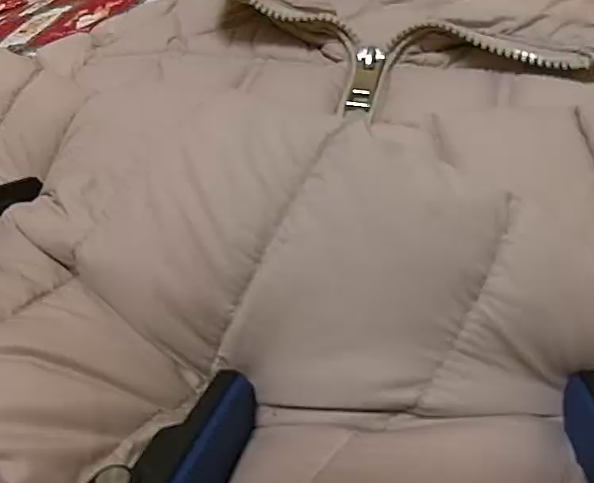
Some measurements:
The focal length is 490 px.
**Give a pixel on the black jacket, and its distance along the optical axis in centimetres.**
black jacket not found

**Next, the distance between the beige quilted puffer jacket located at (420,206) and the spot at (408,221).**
0.5 centimeters

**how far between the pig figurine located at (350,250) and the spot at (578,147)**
pig figurine not found

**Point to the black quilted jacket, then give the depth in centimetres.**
no black quilted jacket visible

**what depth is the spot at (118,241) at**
13.0 centimeters

